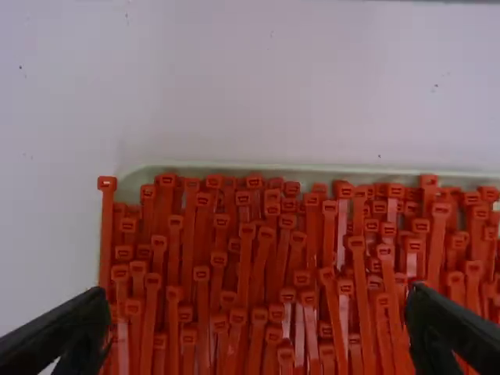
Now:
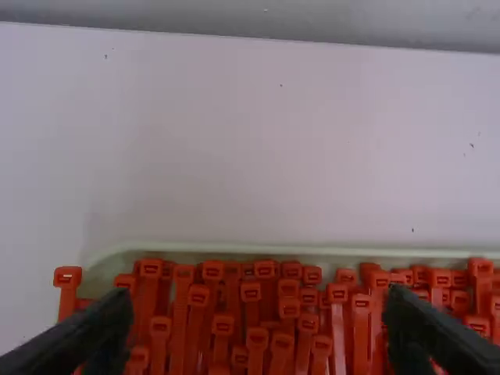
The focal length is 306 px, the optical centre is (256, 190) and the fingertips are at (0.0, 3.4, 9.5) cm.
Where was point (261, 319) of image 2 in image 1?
[252, 219]
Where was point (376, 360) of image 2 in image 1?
[340, 252]
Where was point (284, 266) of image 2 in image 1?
[271, 181]
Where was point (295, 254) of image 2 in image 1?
[280, 170]
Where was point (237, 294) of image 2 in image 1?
[233, 200]
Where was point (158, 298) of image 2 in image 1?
[173, 202]
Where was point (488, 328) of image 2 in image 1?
[429, 226]
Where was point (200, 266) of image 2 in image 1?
[204, 179]
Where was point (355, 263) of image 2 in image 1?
[329, 181]
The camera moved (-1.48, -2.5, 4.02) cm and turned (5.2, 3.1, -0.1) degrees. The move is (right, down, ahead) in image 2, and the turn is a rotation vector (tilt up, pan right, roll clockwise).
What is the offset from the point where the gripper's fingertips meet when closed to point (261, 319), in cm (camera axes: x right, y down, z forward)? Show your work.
Same point in image 1: (252, 219)
Lens distortion: small
Corrected for the turn = (252, 219) rotated by (-5.2, -3.1, 0.1) degrees = (235, 247)
Parallax in y = 247 − 319 = -72 px
Pixels from centre = 247 − 190 = 57 px
Depth = (focal length × move down − pixels from centre × move ahead) ÷ parallax = (306 × (-2.5) − 57 × 4.02) ÷ (-72) = (-765 − 229.14) ÷ (-72) = -994.14 ÷ (-72) = 13.8 cm
Right of the camera = (x − centre x) × depth ÷ focal length = (261 − 256) × 13.8 ÷ 306 = 0.2 cm
Down from the camera = (y − centre y) × depth ÷ focal length = (319 − 190) × 13.8 ÷ 306 = 5.8 cm
From the fingertips = (right, down, depth) − fingertips = (0.2, 5.8, 13.8) − (0.0, 3.4, 9.5) = (0.2, 2.4, 4.3) cm
Between the fingers? no
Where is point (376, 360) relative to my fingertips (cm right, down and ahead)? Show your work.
Same point in image 1: (340, 252)
Lens distortion: small
Corrected for the turn = (340, 252) rotated by (-5.2, -3.1, 0.1) degrees = (324, 281)
Parallax in y = 281 − 360 = -79 px
Pixels from centre = 281 − 190 = 91 px
Depth = (focal length × move down − pixels from centre × move ahead) ÷ parallax = (306 × (-2.5) − 91 × 4.02) ÷ (-79) = (-765 − 365.82) ÷ (-79) = -1130.82 ÷ (-79) = 14.3 cm
Right of the camera ≈ 5.6 cm
Down from the camera ≈ 8.1 cm
From the fingertips = (right, down, depth) − fingertips = (5.6, 8.1, 14.3) − (0.0, 3.4, 9.5) = (5.6, 4.7, 4.8) cm
Between the fingers? no
